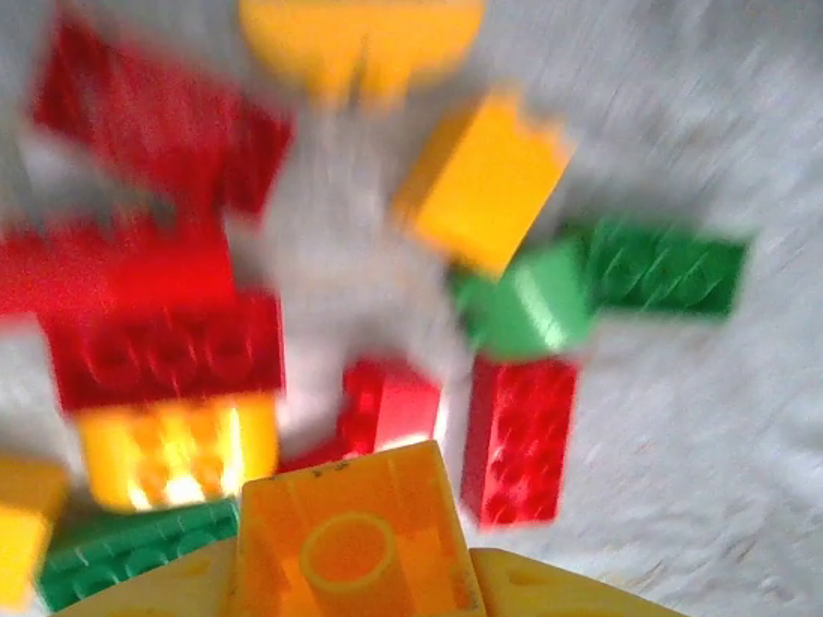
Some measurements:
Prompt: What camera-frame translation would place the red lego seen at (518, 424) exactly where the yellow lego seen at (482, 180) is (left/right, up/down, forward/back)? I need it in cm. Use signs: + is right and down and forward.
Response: -2.2, -7.2, -4.2

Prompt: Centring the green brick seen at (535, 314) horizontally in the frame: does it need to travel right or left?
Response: left

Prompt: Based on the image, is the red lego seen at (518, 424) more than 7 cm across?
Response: no

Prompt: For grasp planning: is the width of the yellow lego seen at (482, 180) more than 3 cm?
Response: yes

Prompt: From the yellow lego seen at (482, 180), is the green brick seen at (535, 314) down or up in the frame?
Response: down

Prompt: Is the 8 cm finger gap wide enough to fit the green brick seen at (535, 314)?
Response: yes

